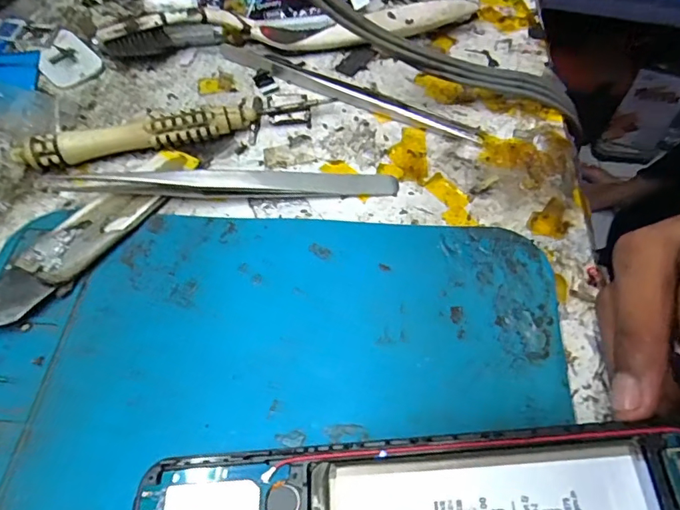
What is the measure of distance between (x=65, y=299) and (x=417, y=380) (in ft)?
0.403

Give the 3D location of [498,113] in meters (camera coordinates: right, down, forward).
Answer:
(0.073, -0.065, 0.222)

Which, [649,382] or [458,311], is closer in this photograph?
[649,382]

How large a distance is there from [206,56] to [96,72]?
51 mm

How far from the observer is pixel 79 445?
0.501ft

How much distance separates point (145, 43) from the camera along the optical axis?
0.778 feet

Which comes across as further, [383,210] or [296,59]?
[296,59]

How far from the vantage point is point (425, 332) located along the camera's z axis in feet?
0.545

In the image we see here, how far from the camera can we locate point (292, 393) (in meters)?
0.159

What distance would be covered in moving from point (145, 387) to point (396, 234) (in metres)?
0.100

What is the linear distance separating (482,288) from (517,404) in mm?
41

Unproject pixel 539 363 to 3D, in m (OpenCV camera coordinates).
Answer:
(0.066, 0.036, 0.158)

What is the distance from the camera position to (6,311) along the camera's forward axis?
0.170 metres

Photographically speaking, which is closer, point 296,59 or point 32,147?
point 32,147

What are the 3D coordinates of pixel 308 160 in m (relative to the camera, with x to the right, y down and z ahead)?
(-0.013, -0.040, 0.212)

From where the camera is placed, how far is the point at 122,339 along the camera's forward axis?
171 mm

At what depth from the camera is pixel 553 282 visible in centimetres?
17.1

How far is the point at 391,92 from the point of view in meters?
0.233

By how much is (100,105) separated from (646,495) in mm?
251

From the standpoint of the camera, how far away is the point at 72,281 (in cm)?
17.8

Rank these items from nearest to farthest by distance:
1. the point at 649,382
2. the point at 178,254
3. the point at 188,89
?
the point at 649,382
the point at 178,254
the point at 188,89

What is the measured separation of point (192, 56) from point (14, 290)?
0.454 feet

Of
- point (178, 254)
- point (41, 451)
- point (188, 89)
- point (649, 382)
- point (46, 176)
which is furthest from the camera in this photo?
point (188, 89)
